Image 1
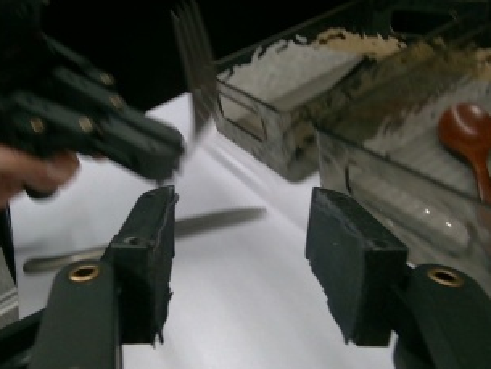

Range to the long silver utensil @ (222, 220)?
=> ~30.6 cm
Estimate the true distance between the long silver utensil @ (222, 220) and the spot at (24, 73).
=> ~18.6 cm
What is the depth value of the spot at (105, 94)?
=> ~19.3 cm
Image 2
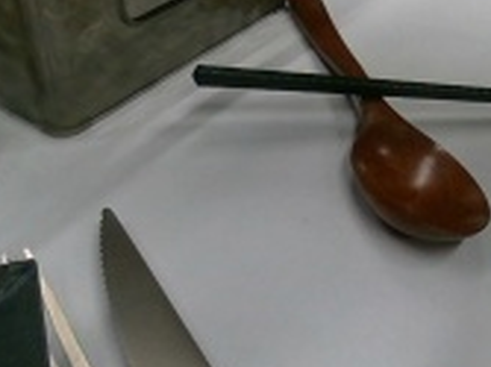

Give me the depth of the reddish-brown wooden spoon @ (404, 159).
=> ~21.4 cm
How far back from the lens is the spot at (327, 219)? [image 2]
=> ~21.6 cm
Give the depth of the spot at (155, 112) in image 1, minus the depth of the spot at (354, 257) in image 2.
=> 32.0 cm
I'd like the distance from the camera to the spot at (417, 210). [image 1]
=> ~21.6 cm
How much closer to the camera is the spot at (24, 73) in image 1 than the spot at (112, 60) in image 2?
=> 6.2 cm
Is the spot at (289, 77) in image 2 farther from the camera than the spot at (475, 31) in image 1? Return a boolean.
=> false
